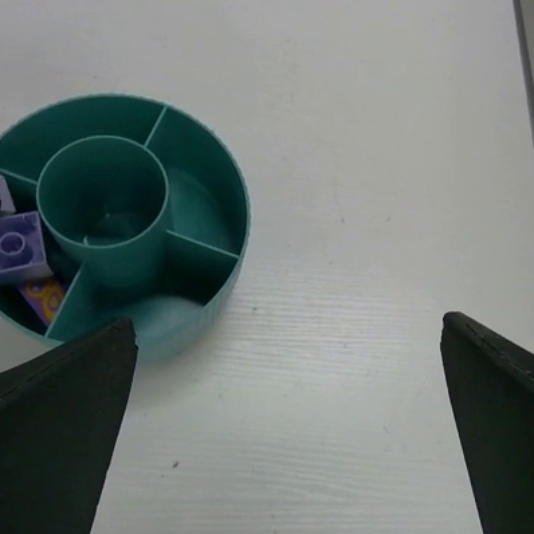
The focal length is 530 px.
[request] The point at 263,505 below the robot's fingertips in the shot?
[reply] Yes.
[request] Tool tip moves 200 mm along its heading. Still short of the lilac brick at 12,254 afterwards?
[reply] No.
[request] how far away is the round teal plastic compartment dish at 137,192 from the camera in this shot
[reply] 316 mm.
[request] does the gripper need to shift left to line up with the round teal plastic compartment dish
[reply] Yes.
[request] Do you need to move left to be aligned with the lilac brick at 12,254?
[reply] Yes.
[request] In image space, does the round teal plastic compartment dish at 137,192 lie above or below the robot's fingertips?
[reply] Above.
